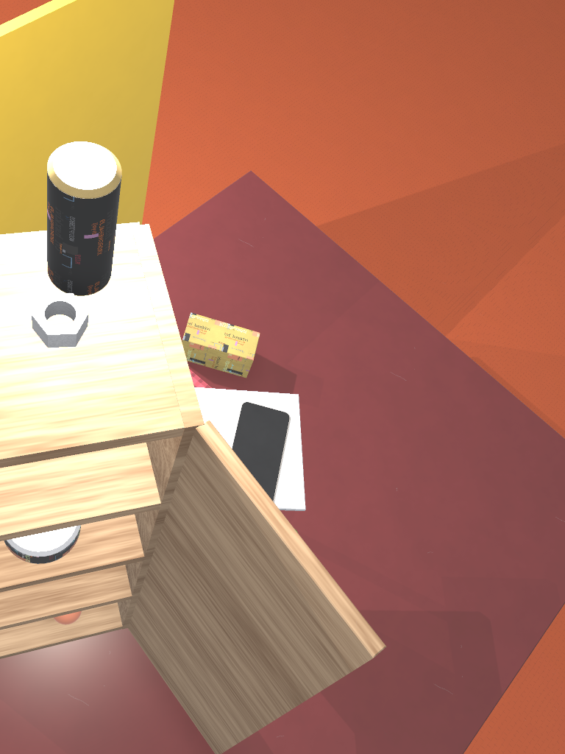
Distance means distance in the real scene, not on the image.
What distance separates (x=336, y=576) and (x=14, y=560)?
2.002ft

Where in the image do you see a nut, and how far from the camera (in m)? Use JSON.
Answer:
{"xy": [63, 308], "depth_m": 0.708}

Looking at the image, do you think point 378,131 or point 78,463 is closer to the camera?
point 78,463

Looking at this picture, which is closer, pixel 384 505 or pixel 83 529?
pixel 83 529

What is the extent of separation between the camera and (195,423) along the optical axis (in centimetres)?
69.7

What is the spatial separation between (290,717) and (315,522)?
310 millimetres

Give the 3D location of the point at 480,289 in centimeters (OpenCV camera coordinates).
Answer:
(64.2, -28.3, 282.0)

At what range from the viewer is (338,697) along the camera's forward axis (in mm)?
1319

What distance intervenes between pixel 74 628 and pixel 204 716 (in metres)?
0.234

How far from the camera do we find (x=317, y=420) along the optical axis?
1.541 meters

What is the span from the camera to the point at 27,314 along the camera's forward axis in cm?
70.9

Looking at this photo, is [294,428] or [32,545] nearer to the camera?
[32,545]

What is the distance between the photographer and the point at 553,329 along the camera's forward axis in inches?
110.67

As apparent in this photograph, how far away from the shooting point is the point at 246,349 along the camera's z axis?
150.1cm

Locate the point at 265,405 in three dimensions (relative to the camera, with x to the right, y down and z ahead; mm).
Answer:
(-25, 42, 1287)

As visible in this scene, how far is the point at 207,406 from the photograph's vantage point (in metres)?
1.264

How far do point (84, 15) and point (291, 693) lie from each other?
1.178 metres

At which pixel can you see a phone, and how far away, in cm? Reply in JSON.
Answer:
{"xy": [261, 442], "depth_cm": 124.7}

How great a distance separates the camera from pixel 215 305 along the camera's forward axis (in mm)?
1608
